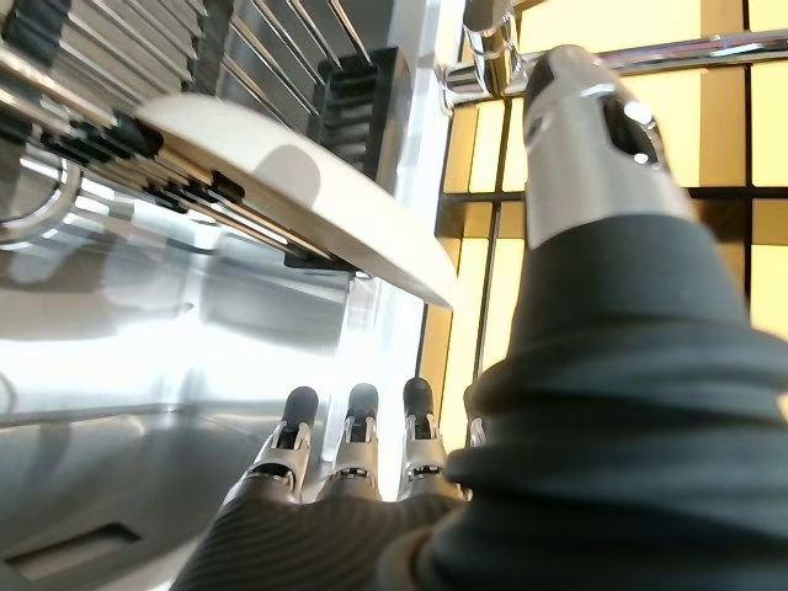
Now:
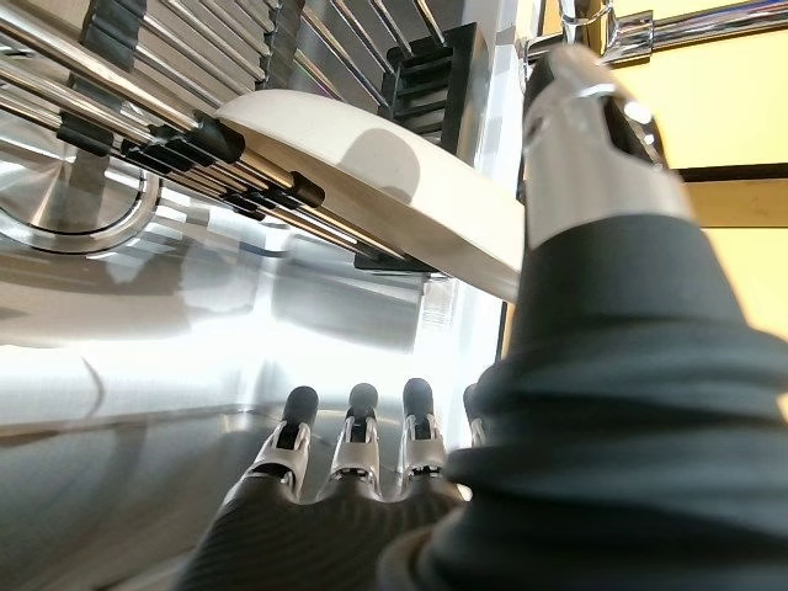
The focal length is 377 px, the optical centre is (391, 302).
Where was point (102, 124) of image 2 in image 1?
[21, 115]
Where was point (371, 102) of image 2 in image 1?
[302, 110]
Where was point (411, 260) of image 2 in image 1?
[337, 260]
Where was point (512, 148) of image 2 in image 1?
[432, 163]
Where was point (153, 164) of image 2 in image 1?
[71, 156]
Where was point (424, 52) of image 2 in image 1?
[352, 68]
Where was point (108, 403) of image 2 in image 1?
[22, 404]
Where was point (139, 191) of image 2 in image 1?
[58, 181]
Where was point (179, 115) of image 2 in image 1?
[97, 112]
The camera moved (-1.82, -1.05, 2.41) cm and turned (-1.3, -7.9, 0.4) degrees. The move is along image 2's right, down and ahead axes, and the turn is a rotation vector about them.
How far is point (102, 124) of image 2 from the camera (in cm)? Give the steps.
Match in image 1: (21, 115)
Lens distortion: small
Corrected for the turn = (21, 115) rotated by (1.3, 7.9, -0.4) degrees = (107, 128)
Disparity in x = 107 - 102 = 5 px, too small to triangulate
Depth ≈ 13.9 cm
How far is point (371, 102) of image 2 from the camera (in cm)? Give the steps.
Match in image 1: (302, 110)
Lens distortion: small
Corrected for the turn = (302, 110) rotated by (1.3, 7.9, -0.4) degrees = (353, 104)
Disparity in x = 353 - 371 = -18 px
Pixels from centre = 353 - 391 = -38 px
Depth = (focal length · move right - pixels from centre · move ahead) / disparity = (377 · (-1.82) - (-38) · 2.41) / (-18) = (-686.14 - (-91.58)) / (-18) = -594.56 / (-18) = 33.0 cm
